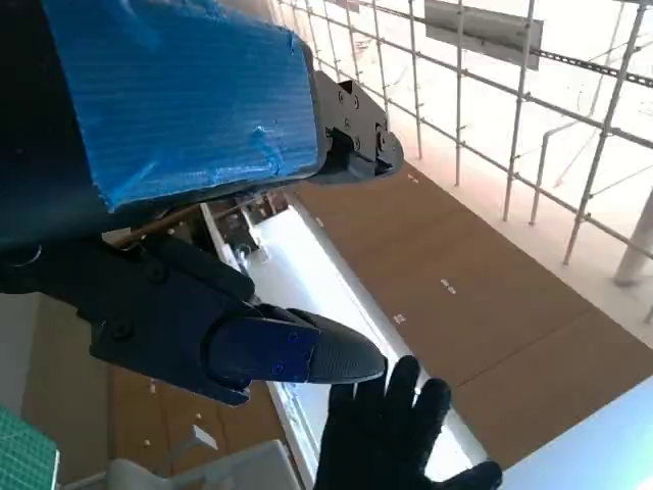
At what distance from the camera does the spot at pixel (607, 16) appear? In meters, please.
1.94 meters
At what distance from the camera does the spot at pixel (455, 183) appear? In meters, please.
3.04 meters
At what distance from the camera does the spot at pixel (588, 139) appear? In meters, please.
2.27 meters
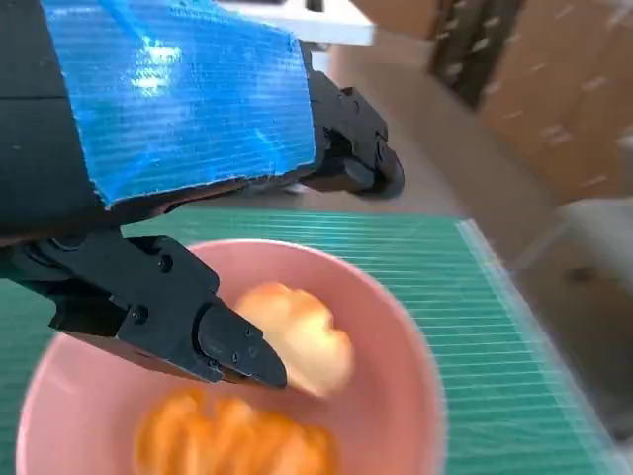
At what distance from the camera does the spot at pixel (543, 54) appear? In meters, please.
1.97 meters
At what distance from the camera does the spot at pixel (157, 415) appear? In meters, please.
0.20 meters
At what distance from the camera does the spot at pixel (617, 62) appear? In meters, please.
1.60 meters
